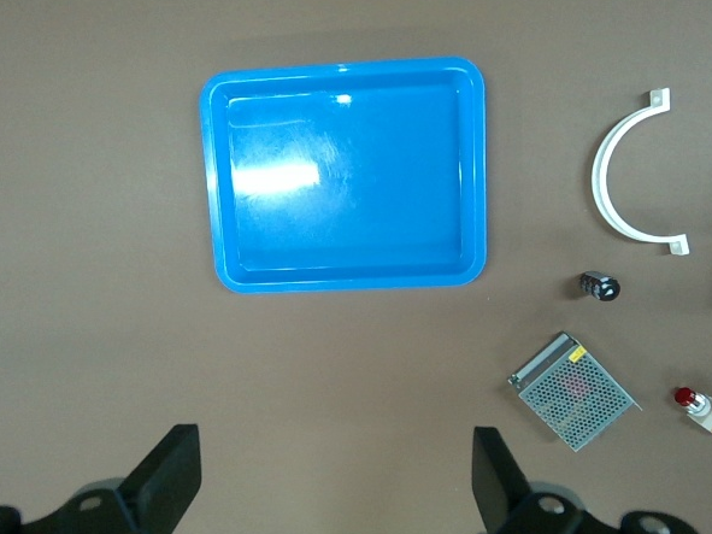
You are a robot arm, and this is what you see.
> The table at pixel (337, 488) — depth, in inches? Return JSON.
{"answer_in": 25.6}
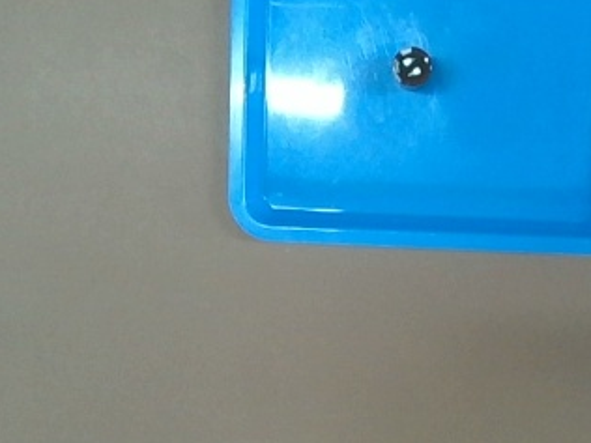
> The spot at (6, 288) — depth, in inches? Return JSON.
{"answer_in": 26.9}
